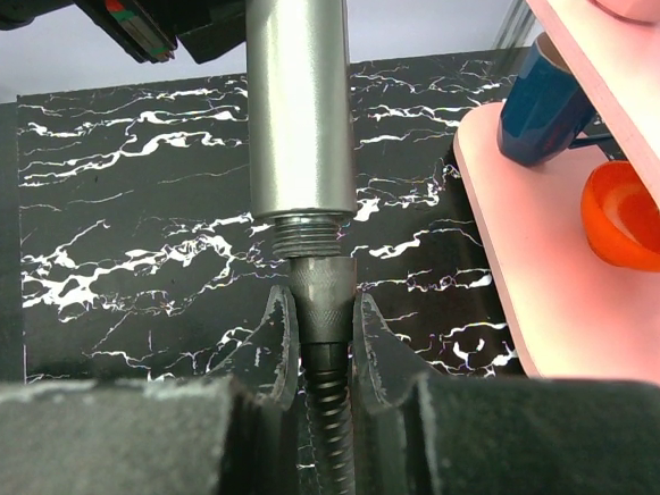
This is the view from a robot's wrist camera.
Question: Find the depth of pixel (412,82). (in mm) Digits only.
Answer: 576

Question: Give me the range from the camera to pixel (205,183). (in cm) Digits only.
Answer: 42.4

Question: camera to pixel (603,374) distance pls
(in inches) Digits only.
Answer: 13.1

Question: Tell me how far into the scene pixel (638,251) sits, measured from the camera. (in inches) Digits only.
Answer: 13.5

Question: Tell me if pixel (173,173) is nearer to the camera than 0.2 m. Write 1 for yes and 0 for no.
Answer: 0

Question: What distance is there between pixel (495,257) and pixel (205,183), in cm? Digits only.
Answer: 27.6

